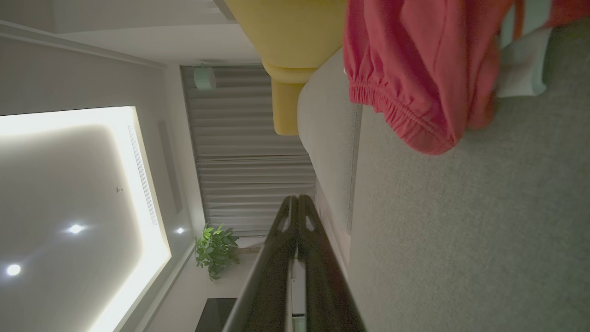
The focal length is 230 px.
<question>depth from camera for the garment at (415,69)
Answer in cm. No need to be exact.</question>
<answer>Approx. 12 cm.</answer>
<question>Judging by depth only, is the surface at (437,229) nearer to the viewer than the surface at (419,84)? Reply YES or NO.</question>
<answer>NO.</answer>
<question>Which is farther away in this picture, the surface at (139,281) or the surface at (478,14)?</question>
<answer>The surface at (139,281).</answer>
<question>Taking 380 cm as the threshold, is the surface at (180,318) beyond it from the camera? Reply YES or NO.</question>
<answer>NO.</answer>
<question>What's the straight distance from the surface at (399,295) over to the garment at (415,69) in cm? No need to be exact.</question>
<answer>Approx. 22 cm.</answer>
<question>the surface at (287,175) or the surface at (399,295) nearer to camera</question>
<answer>The surface at (399,295).</answer>
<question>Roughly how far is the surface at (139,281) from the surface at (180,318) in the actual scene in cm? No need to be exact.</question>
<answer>Approx. 70 cm.</answer>
